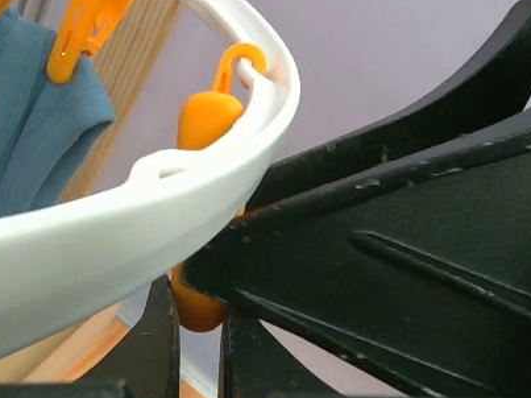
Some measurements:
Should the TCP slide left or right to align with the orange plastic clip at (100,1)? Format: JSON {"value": "left"}
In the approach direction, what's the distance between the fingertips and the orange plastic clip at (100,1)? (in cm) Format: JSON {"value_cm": 12.1}
